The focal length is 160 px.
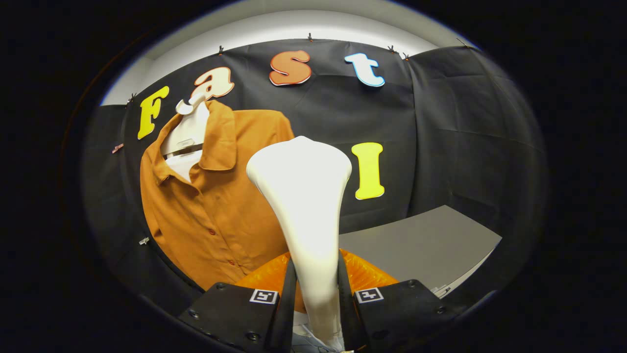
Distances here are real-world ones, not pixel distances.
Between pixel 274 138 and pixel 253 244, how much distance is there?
230 millimetres

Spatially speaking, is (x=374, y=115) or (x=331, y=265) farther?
(x=374, y=115)

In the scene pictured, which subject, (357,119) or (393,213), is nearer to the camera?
(357,119)

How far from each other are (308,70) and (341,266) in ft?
2.658

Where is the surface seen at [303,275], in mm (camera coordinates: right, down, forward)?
(-10, 81, 104)

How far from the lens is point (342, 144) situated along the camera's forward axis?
2.351 feet

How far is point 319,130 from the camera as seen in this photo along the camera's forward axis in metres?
0.679

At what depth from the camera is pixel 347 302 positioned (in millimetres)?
61

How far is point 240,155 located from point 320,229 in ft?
0.675

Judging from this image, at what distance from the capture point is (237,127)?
23.9 cm

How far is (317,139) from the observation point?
2.267 ft

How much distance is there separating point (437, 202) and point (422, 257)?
26.19 inches

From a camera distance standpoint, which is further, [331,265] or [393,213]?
[393,213]

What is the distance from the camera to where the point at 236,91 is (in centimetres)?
53.6

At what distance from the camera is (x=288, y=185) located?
114 millimetres

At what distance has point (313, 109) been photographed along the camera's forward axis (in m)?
0.641

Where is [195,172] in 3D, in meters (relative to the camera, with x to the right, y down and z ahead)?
(-0.217, -0.023, 0.226)

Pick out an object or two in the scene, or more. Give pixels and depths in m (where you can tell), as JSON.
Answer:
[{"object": "white hanger", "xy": [188, 130]}, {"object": "rust-orange buttoned collared cloth shirt", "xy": [215, 211], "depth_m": 0.254}, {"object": "flat grey tabletop", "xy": [421, 245], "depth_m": 0.321}]
